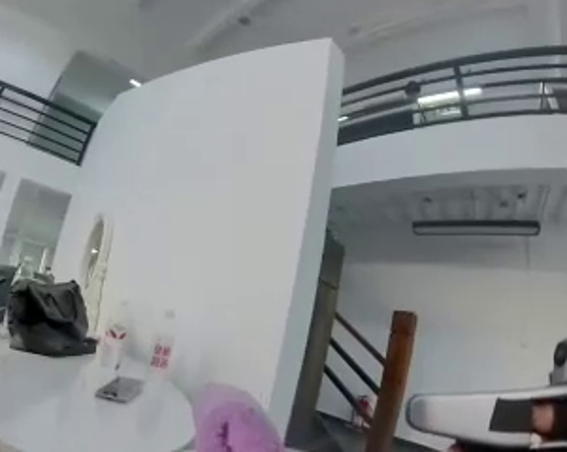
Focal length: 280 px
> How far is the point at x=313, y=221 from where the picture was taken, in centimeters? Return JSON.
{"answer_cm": 73.7}
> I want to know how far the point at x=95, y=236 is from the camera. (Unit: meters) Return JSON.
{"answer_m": 1.675}
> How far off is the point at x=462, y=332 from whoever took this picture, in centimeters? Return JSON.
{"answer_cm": 244.8}
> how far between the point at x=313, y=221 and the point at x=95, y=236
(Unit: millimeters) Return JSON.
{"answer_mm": 1620}
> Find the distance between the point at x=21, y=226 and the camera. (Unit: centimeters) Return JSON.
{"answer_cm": 278.2}
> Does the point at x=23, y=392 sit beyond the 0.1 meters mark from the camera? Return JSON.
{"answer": true}
